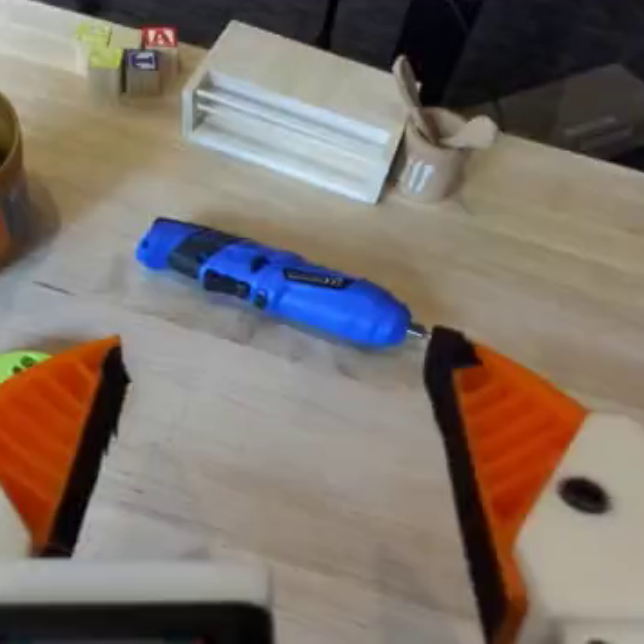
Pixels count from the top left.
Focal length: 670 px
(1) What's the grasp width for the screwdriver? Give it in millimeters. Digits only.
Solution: 48
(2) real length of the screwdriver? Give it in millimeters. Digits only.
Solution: 208
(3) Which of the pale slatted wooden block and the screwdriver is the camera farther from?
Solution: pale slatted wooden block
